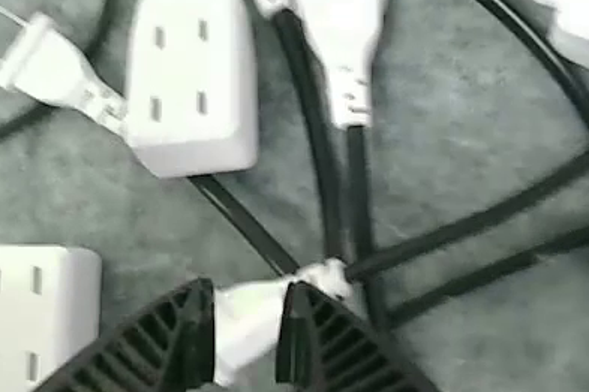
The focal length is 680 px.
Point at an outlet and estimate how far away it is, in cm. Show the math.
Position in the image: (192, 81)
Opposite edges: (128, 76), (255, 76)
Size in the image = 255 − 128 = 127 px
Real size ≈ 3.3 cm
Depth = focal length × real size ÷ size in the image = 680 × 3.3 ÷ 127 = 17.7 cm
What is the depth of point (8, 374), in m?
0.18
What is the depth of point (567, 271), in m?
0.17
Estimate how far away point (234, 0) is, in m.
0.17
